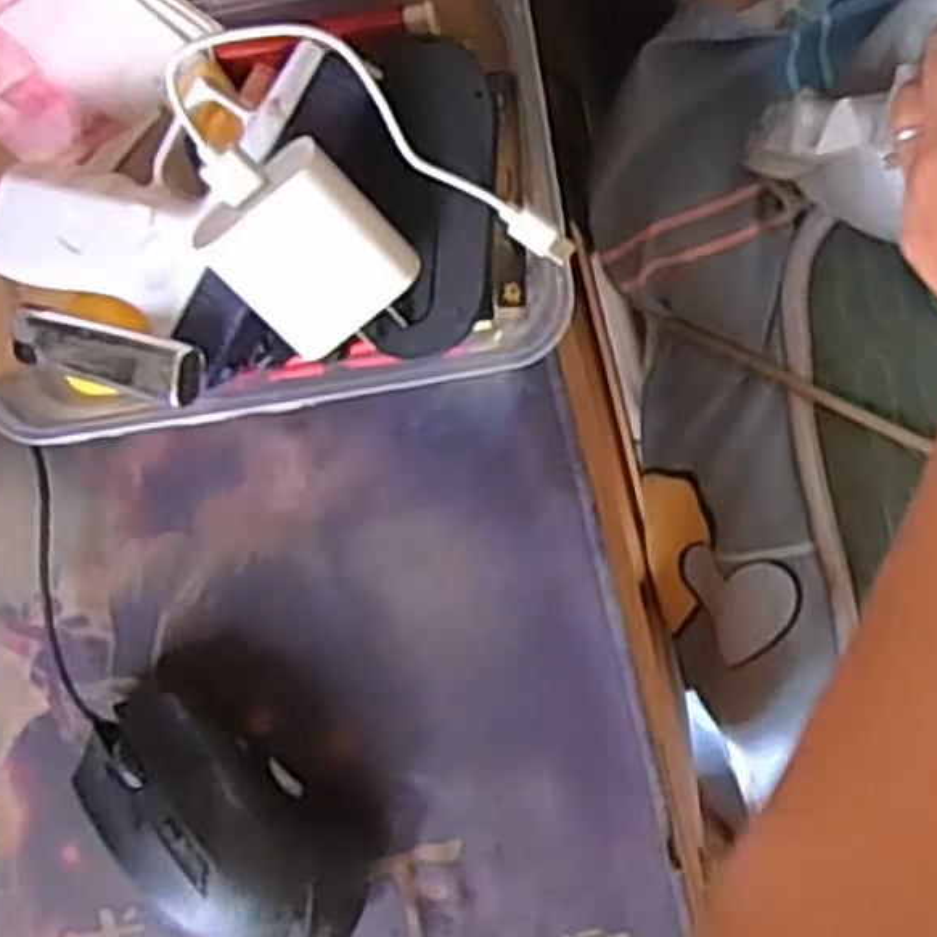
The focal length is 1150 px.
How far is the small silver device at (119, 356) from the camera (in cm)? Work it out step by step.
Edges: (14, 333), (201, 379)
Actual size ≈ 6.5 cm
Apparent size = √((201 − 14)² + (379 − 333)²) = 193 px
Distance = focal length × actual size / apparent size = 1150 × 6.5 / 193 = 38.7 cm
